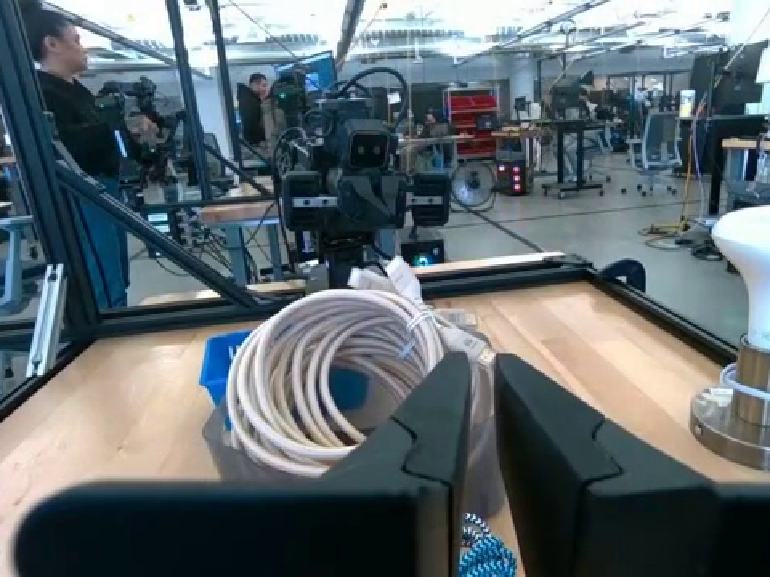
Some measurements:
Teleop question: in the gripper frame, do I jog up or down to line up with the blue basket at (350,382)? Down.
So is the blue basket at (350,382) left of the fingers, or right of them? Left!
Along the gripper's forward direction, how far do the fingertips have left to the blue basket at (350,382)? Approximately 23.1 centimeters.
